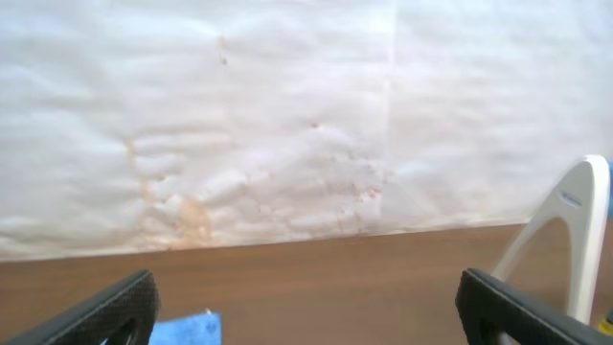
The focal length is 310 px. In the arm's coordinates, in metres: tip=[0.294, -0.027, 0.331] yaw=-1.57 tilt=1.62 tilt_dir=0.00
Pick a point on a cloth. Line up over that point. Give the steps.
Cloth: at (194, 330)
Spot straight below the gripper: below the image
Offset right in the image: about -0.165 m
Offset up in the image: about 0.239 m
Image right, in the arm's axes = (cos(yaw), sin(yaw)) = (cos(-1.57), sin(-1.57)) = (0.001, -1.000)
Image up, in the arm's axes = (-sin(yaw), cos(yaw)) = (1.000, 0.001)
Move = offset right * image right + offset up * image up = -0.165 * (0.001, -1.000) + 0.239 * (1.000, 0.001) = (0.239, 0.165) m
Goal = tip + move = (0.294, -0.027) + (0.239, 0.165) = (0.533, 0.138) m
Length of the move = sqrt(0.239^2 + 0.165^2) = 0.290 m
Lined up to begin with (within 0.02 m)? 0.290 >= 0.02, so no
